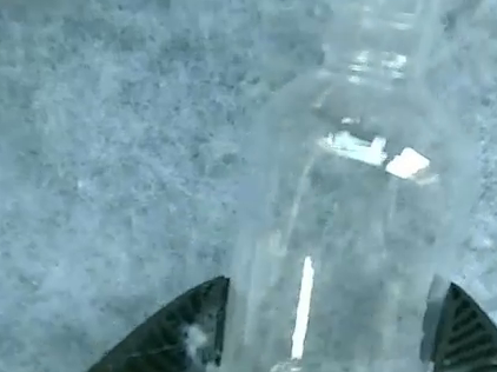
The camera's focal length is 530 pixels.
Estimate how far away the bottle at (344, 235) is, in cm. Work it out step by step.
Actual size ≈ 4.9 cm
Endpoints: (241, 222), (455, 249)
Size in pixels = √((455 - 241)² + (249 - 222)²) = 216 px
Depth = focal length · actual size / size in pixels = 530 · 4.9 / 216 = 12.0 cm
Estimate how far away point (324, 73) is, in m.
0.112
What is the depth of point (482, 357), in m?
0.096
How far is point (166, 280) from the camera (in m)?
0.126
